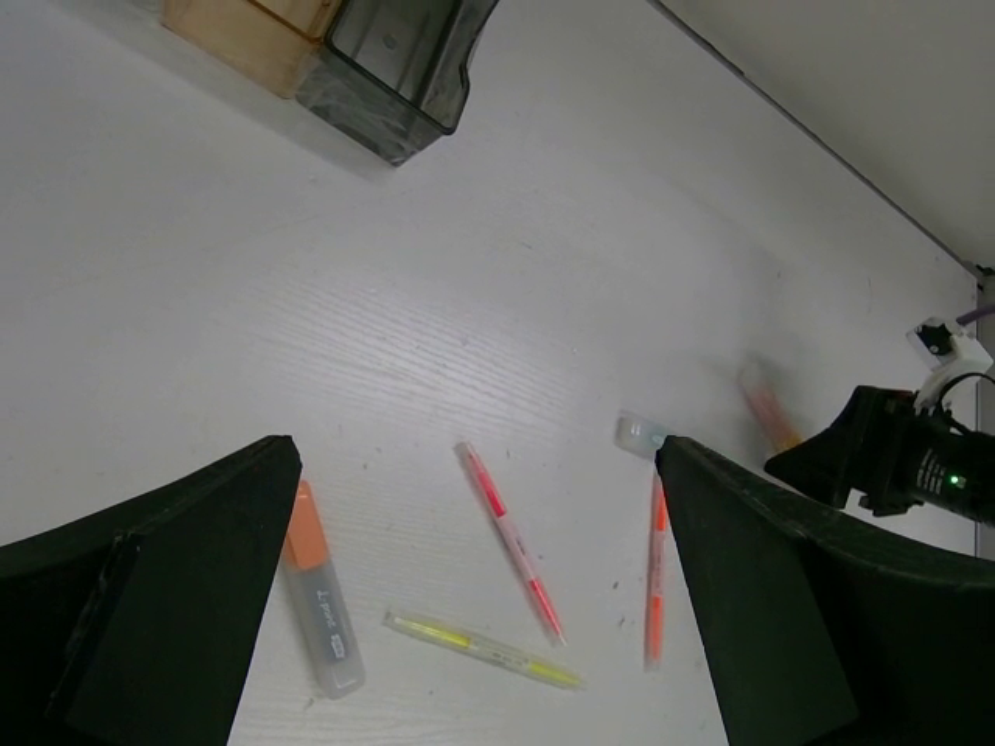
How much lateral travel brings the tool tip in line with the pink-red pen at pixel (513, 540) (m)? Close to 0.014m to the right.
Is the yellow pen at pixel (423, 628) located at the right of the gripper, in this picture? no
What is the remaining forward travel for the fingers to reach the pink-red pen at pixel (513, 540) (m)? Roughly 0.087m ahead of the tips.
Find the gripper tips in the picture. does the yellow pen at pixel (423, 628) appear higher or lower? The yellow pen at pixel (423, 628) is lower in the picture.
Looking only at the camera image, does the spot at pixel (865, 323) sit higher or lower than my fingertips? In the camera image, the spot at pixel (865, 323) appears higher than the fingertips.
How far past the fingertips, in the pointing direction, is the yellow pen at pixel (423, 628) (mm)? About 32mm, forward only.
